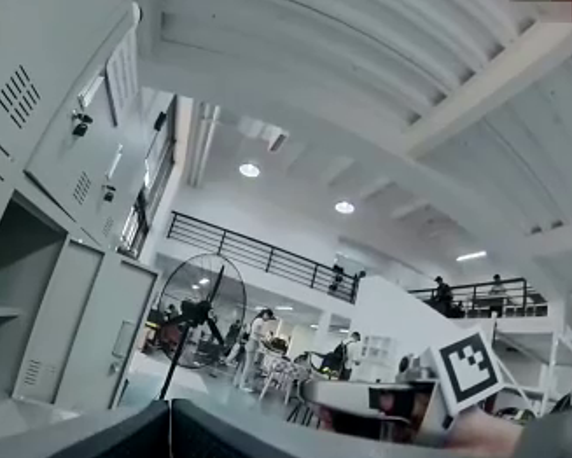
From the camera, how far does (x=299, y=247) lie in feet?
18.15

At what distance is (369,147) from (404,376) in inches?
74.13

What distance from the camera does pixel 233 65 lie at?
1.65 m

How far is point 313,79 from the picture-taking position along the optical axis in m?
1.75

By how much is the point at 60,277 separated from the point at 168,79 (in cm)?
157.8

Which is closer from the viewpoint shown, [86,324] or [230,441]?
[230,441]

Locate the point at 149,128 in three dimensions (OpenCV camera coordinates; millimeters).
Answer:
(-1237, -1034, 2292)

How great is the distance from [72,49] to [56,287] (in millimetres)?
489

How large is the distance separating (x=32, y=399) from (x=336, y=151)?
6.869 ft

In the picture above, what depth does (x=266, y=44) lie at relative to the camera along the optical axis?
61.72 inches

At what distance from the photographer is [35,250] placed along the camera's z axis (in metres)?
0.42

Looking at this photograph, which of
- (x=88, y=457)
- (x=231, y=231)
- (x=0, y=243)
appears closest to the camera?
(x=88, y=457)

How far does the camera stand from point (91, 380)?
43.8 centimetres

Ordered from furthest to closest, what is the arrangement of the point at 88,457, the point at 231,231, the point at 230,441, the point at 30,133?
1. the point at 231,231
2. the point at 30,133
3. the point at 230,441
4. the point at 88,457

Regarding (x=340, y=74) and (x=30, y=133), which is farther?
(x=340, y=74)

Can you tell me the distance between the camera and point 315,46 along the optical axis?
1556 millimetres

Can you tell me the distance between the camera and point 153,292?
0.59 meters

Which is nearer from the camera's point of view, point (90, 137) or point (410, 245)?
point (90, 137)

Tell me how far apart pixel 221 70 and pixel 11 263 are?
1653 millimetres

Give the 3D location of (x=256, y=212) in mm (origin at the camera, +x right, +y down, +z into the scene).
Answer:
(-572, -336, 5347)

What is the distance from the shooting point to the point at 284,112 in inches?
68.79

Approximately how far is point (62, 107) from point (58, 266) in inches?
13.70

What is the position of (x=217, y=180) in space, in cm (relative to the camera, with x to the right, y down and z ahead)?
(-129.6, -98.1, 517.2)
